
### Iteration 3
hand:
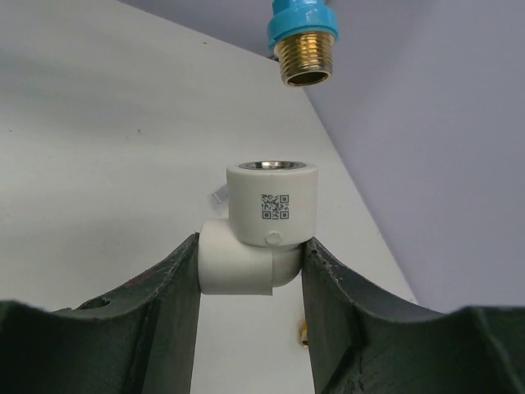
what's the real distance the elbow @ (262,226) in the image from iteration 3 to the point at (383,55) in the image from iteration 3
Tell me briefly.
I'd say 70.4 cm.

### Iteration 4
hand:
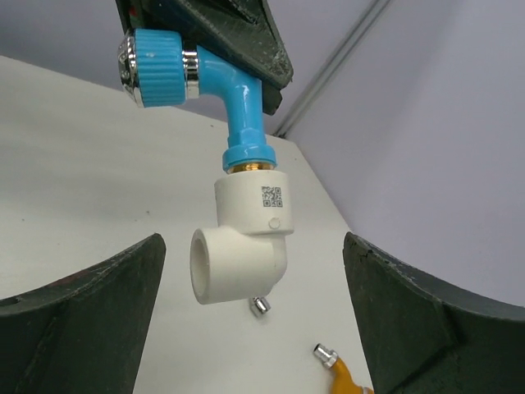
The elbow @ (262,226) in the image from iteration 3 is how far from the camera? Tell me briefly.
That's 12.1 cm.

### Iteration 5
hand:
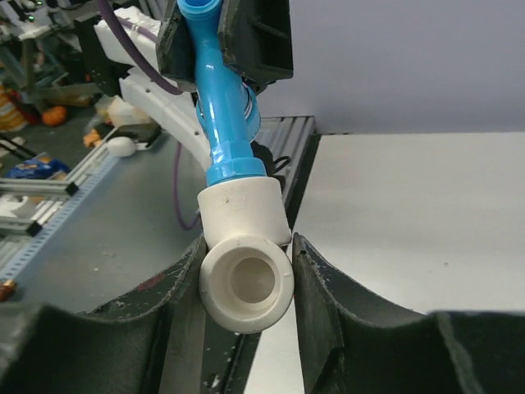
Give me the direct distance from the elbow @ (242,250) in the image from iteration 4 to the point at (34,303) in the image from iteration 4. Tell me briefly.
Approximately 8.2 cm.
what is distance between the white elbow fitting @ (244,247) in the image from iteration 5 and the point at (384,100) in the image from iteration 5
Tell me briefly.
My estimate is 64.5 cm.
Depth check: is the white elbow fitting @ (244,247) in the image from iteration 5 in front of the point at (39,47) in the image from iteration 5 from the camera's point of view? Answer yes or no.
yes
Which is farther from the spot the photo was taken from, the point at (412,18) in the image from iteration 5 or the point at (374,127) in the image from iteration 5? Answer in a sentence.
The point at (374,127) in the image from iteration 5 is deeper.
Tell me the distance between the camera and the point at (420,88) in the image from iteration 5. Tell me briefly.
Close to 62.5 cm.
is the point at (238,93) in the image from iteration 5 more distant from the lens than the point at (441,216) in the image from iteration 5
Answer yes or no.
no
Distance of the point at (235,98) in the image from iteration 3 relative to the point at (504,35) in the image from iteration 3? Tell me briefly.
Close to 47.4 cm.
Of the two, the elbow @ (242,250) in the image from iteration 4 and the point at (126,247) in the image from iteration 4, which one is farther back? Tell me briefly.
The point at (126,247) in the image from iteration 4.
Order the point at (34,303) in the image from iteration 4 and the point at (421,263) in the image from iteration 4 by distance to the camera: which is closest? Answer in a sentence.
The point at (34,303) in the image from iteration 4 is the nearer one.
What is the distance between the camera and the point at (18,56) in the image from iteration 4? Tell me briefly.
Estimated at 55.5 cm.
